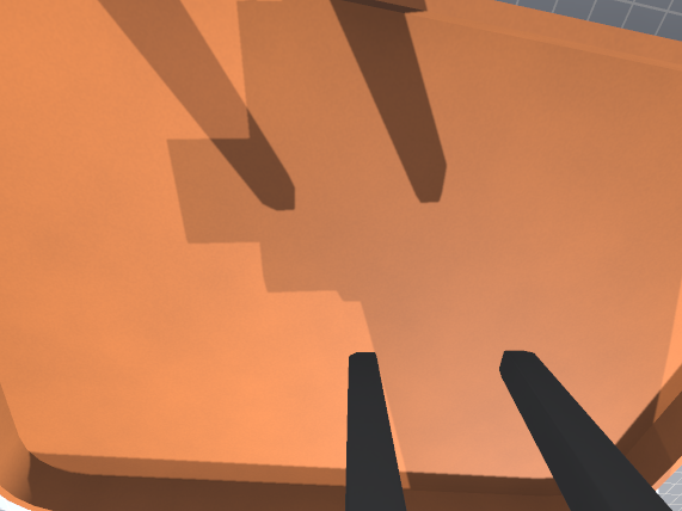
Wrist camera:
how far away is the tray at (313, 231) from the camera in this shot
[A] 0.105 metres [B] 0.057 metres [C] 0.353 metres [D] 0.193 metres
Answer:
A
how far away is point (41, 99) from the camera in this shot
[A] 0.085 metres [B] 0.132 metres
Answer:
A
how far away is point (10, 395) from the camera in this shot
[A] 0.068 metres [B] 0.126 metres [C] 0.232 metres
Answer:
B
